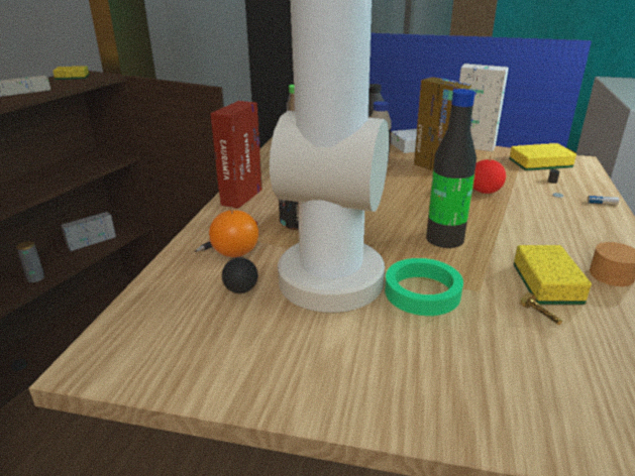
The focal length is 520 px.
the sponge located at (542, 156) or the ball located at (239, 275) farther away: The sponge.
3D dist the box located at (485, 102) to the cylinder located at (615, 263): 551 mm.
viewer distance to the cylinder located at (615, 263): 695 mm.
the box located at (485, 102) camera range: 1134 mm.
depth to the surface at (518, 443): 485 mm.
